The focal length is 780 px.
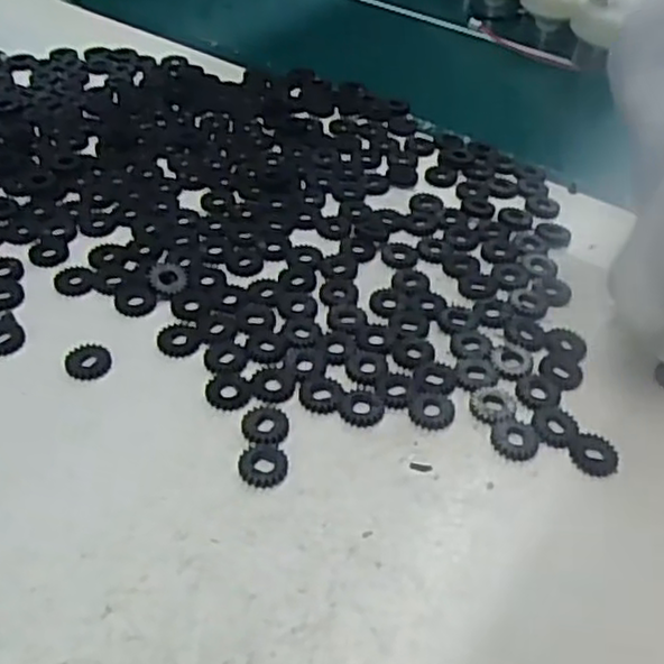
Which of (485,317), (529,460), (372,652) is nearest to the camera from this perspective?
(372,652)

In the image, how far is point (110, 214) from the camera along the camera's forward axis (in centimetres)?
23.3

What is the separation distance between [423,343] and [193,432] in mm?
62

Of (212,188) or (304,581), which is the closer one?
(304,581)

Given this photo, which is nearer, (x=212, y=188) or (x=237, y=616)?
(x=237, y=616)

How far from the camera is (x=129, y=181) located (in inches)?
9.71

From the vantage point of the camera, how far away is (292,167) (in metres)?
0.257

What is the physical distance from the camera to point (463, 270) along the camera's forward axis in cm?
22.2

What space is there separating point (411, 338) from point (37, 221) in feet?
0.378

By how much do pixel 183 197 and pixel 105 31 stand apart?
0.140 metres

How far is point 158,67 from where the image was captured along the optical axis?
303 millimetres

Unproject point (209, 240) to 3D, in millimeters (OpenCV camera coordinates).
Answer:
(-36, -26, 225)

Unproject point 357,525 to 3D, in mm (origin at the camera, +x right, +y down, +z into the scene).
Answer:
(5, 40, 162)

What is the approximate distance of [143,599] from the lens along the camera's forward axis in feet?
0.488

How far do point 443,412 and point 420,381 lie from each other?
10mm

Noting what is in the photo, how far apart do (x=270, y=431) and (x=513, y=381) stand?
0.060 meters

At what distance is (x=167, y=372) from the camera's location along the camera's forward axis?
0.191m

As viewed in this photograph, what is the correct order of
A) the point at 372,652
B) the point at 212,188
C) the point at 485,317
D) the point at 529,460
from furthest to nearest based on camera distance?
the point at 212,188 → the point at 485,317 → the point at 529,460 → the point at 372,652

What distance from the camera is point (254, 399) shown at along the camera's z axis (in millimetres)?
185

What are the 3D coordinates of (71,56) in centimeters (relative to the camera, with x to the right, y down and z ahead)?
(-10.2, -10.8, 30.3)

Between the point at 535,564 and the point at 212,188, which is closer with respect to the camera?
the point at 535,564

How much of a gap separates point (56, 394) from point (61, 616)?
5.6 cm

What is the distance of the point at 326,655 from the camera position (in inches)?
5.55
